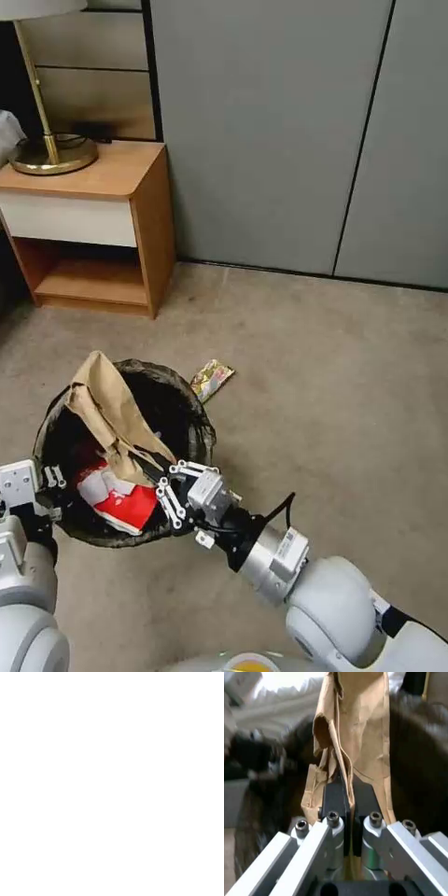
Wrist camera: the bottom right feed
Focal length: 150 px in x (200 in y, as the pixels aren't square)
Looking at this photo, what's the depth of the spot at pixel x=434, y=739?
Answer:
0.156m
What is the distance between the camera and the spot at pixel x=243, y=719?
Answer:
0.597m
Distance between the spot at pixel x=233, y=789 and the spot at pixel x=243, y=719 please
Answer:
0.224m
